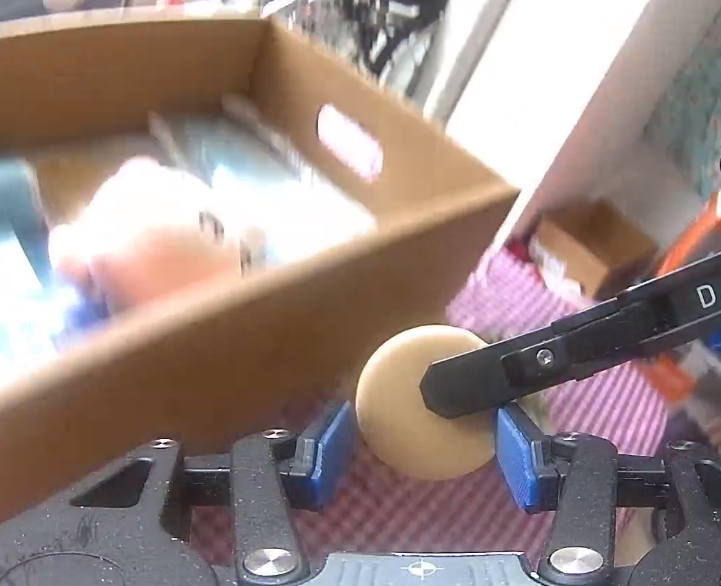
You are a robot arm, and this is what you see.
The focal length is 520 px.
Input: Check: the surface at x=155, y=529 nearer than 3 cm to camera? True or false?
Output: false
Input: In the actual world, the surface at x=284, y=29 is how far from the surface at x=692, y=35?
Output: approx. 116.4 cm
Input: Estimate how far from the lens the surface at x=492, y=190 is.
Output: approx. 28.5 cm
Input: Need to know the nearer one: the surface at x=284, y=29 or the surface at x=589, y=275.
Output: the surface at x=284, y=29
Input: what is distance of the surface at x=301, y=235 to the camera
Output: approx. 35.0 cm
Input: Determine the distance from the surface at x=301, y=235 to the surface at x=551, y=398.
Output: approx. 21.1 cm
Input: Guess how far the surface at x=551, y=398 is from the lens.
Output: approx. 34.8 cm
